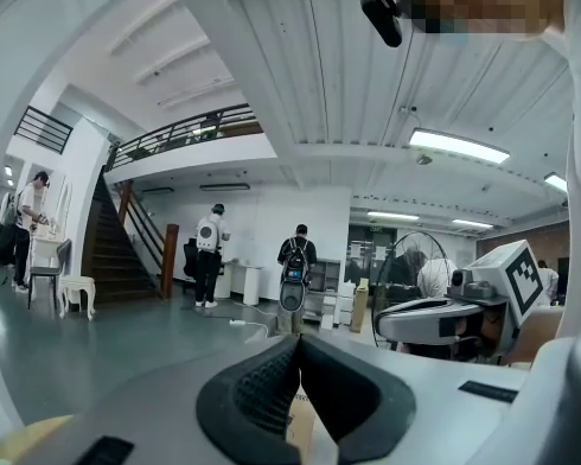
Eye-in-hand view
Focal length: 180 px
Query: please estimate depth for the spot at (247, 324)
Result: The camera is 2.24 metres from the spot at (247, 324).
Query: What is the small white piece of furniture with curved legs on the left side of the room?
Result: A stool
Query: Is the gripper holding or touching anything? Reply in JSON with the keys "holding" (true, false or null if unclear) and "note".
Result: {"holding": null, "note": "The dark jaws are close together with a light brown item visible just below them, but it is unclear whether they are touching it."}
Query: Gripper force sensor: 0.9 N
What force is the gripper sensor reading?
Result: The gripper force sensor reads 0.9 N.
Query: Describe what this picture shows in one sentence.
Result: A wide-angle view past dark gripper jaws shows a large white room with a grey-green floor, a staircase up to a railed balcony, and several people standing around, some wearing backpacks.
